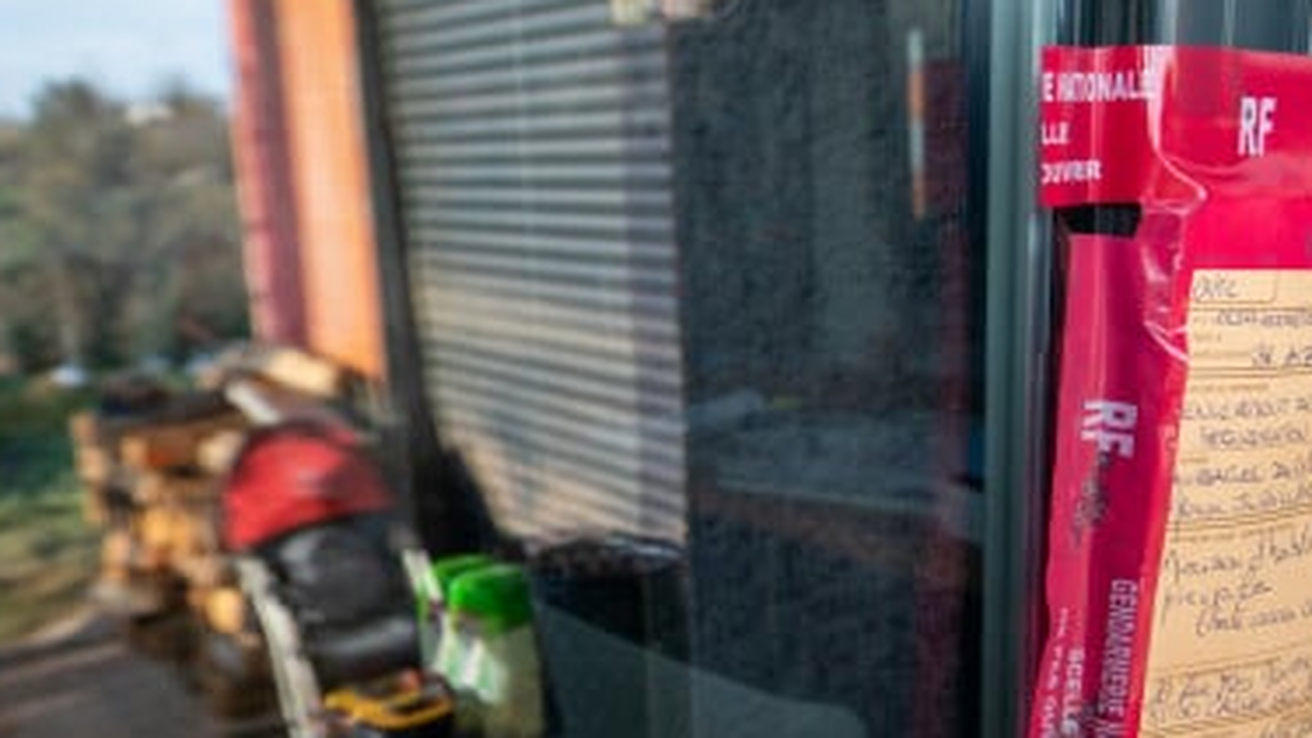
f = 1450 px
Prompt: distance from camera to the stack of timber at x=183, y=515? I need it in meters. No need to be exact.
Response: 4.20 meters.

